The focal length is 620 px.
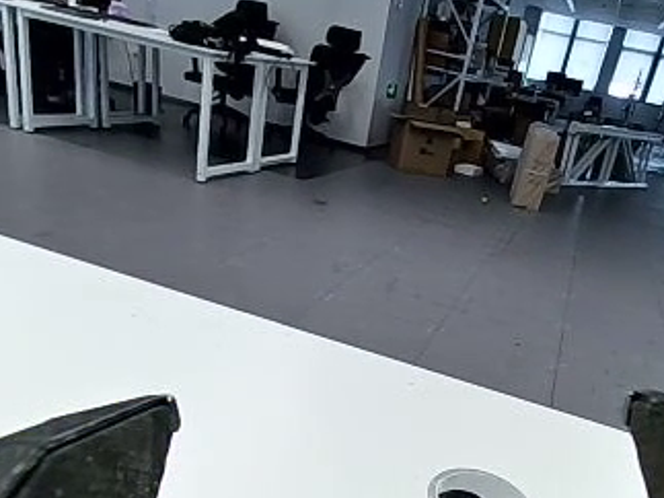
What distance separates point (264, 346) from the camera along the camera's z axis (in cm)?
46.2

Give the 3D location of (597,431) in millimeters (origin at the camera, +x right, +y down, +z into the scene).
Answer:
(186, 126, 408)

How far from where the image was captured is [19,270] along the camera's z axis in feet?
1.742

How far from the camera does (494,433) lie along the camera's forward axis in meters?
0.390

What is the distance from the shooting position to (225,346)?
455 mm

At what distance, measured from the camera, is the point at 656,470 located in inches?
3.21

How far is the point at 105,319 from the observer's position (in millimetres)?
471

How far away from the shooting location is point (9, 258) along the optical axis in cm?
55.5

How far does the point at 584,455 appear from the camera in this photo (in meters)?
0.378

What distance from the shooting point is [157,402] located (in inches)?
3.83
